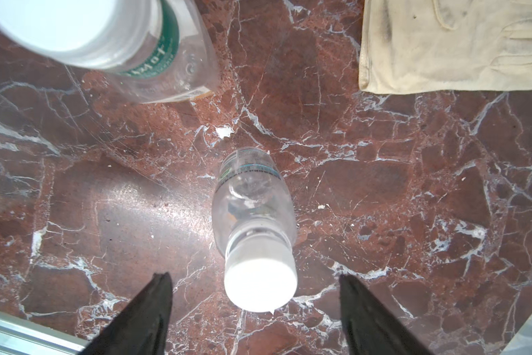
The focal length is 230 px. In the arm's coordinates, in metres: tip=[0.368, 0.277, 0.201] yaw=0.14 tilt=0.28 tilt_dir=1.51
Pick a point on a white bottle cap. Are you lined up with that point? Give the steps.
White bottle cap: at (68, 2)
Spot straight below the gripper: (251, 234)
Error right in the picture ≈ -0.051 m
Error up in the picture ≈ 0.092 m
Picture right, in the arm's axes = (cos(yaw), sin(yaw)) = (cos(0.14), sin(0.14)) = (0.990, 0.140)
Picture up, in the arm's axes = (-sin(yaw), cos(yaw)) = (-0.140, 0.990)
Move = error right × picture right + error up × picture up = -0.051 × (0.990, 0.140) + 0.092 × (-0.140, 0.990) = (-0.063, 0.084) m
New position = tip + move = (0.368, 0.277) + (-0.063, 0.084) = (0.305, 0.361) m
Length of the move = √((-0.063)² + 0.084²) = 0.105 m
Lined up (within 0.02 m)? 0.105 ≥ 0.02, so no
